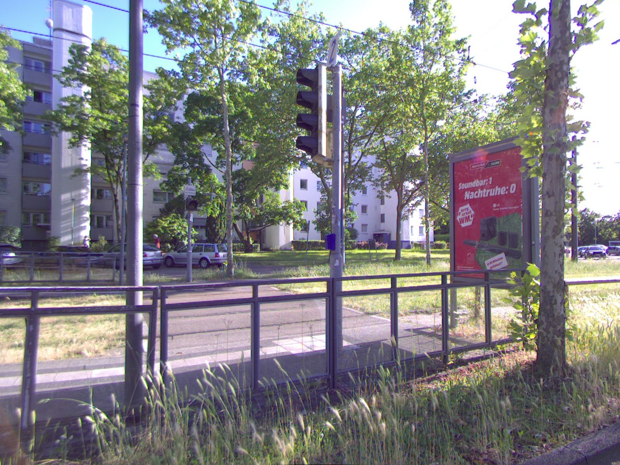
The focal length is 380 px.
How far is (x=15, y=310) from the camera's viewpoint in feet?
24.0

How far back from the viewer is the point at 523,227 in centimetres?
483

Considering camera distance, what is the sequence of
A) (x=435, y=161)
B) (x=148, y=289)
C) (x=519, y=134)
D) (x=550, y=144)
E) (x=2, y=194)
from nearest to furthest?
(x=550, y=144), (x=519, y=134), (x=148, y=289), (x=435, y=161), (x=2, y=194)

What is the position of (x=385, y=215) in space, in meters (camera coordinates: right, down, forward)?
(11.48, -2.52, 57.35)

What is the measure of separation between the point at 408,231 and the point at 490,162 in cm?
5892

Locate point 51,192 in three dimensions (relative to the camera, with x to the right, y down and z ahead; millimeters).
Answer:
(-21902, -3224, 33281)

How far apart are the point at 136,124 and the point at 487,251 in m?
4.65

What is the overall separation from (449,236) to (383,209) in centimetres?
5279

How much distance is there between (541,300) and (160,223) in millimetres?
37162

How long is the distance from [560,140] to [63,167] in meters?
38.4

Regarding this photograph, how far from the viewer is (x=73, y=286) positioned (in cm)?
1095

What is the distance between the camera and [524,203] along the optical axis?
4856mm

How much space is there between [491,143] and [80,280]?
12185 millimetres

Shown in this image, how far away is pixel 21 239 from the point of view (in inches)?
1410

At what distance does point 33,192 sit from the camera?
35.9m

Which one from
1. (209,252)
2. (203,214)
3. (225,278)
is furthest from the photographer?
(203,214)

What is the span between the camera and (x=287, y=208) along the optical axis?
123 feet

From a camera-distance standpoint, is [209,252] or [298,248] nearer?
[209,252]

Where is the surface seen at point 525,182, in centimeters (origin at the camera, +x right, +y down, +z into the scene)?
(279, -62, 485)

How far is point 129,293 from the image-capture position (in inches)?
395

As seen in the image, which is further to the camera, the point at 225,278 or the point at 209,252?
the point at 209,252

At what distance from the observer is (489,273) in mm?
5279

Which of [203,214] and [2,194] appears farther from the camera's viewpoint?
[203,214]
